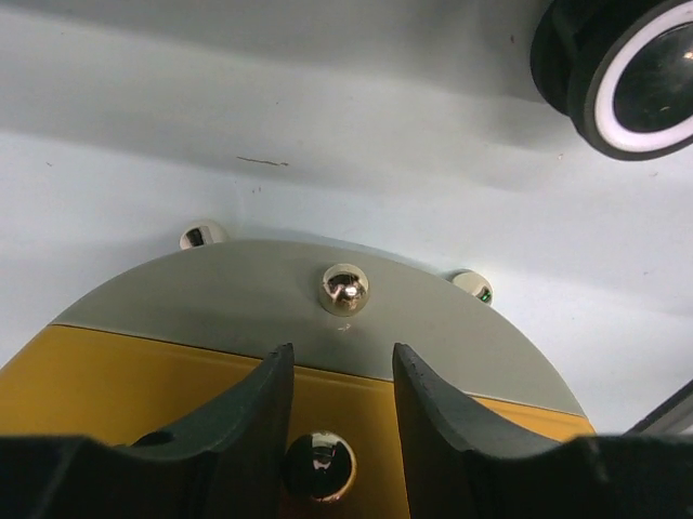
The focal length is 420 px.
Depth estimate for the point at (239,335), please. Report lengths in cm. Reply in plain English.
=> From the viewpoint of this photo, the point at (239,335) is 16 centimetres away.
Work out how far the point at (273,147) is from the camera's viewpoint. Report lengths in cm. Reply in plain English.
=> The z-distance from the camera to the point at (273,147) is 21 centimetres.
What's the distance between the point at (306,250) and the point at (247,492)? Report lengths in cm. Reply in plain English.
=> Straight-line distance, the point at (306,250) to the point at (247,492): 12 centimetres.
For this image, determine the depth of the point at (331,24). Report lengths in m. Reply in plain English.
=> From the viewpoint of this photo, the point at (331,24) is 0.17 metres away.
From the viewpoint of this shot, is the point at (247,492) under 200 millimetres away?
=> yes
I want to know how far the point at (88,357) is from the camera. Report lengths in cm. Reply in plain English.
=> The range from the camera to the point at (88,357) is 14 centimetres.
